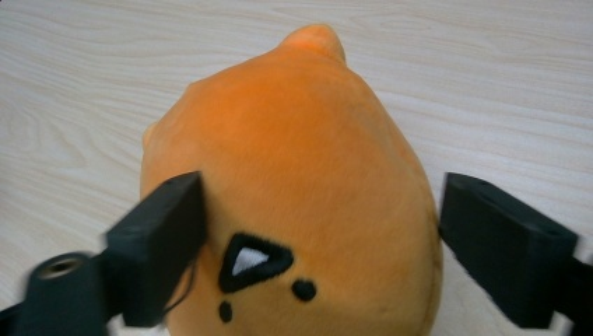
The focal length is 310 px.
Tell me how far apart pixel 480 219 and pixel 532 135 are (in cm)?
14.1

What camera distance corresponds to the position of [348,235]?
8.1cm

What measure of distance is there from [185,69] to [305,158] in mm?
222

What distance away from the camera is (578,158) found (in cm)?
17.0

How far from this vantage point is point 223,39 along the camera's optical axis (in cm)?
27.1

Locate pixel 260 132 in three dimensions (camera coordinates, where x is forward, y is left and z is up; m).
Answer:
(0.101, 0.012, 0.012)

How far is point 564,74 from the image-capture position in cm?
19.1

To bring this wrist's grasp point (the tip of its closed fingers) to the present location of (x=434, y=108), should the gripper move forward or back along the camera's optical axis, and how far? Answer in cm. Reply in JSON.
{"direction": "forward", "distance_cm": 8.8}

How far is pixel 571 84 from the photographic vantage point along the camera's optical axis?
0.188m

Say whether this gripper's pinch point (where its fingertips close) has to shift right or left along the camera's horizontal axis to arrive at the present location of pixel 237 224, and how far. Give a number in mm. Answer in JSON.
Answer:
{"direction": "left", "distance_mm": 25}

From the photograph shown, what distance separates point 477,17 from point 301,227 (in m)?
0.233

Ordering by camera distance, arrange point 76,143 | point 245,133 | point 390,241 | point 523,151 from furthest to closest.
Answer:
point 76,143
point 523,151
point 245,133
point 390,241

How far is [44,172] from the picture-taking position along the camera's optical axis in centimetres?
25.0

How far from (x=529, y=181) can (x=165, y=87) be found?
0.890 feet

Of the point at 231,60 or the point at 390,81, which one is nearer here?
the point at 390,81

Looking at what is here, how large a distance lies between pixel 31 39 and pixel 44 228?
0.240 m

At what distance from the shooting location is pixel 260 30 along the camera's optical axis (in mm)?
266

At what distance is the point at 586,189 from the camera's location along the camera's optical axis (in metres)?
0.163

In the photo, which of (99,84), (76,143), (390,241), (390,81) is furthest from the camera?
(99,84)

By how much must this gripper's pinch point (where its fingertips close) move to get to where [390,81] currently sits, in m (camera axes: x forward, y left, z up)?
(0.103, -0.059, 0.068)

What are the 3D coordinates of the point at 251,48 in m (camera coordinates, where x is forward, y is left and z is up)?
(0.259, 0.038, 0.102)

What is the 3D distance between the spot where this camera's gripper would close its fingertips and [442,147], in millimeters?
113

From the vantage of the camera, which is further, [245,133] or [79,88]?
[79,88]

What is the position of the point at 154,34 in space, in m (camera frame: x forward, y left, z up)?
(0.295, 0.138, 0.130)

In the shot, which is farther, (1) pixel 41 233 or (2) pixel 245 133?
(1) pixel 41 233

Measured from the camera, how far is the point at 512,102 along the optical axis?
0.626 ft

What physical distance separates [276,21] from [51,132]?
0.223m
